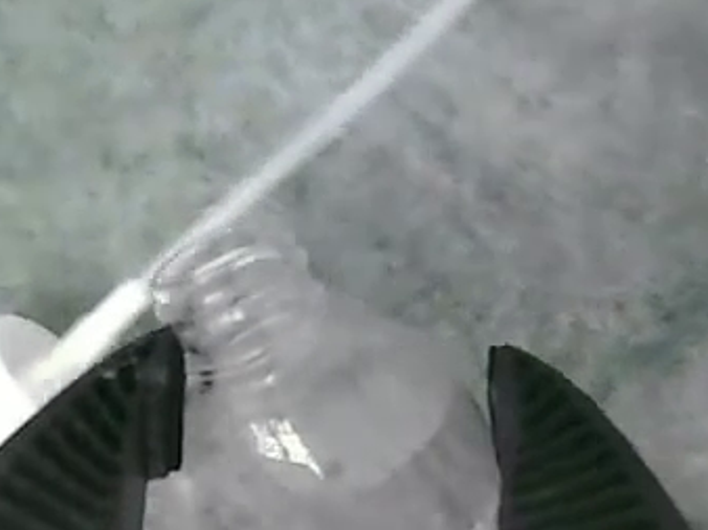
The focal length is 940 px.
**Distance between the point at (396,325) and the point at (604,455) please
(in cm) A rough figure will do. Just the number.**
4

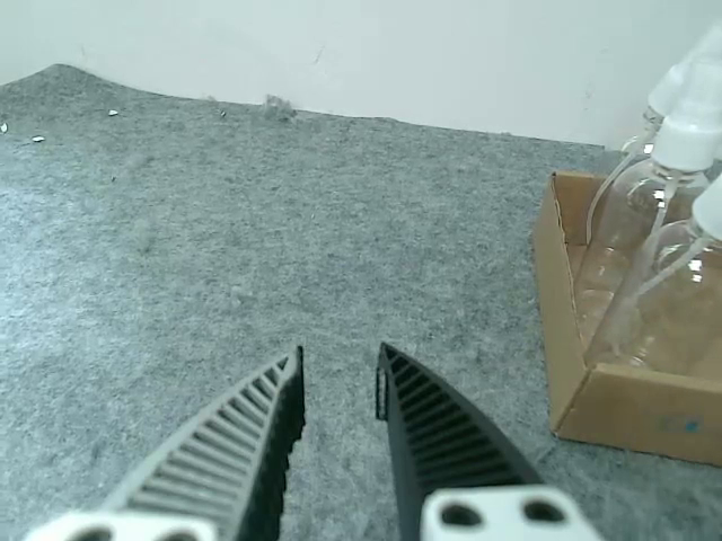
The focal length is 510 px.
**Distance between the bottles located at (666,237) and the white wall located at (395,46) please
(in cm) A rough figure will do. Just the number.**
30

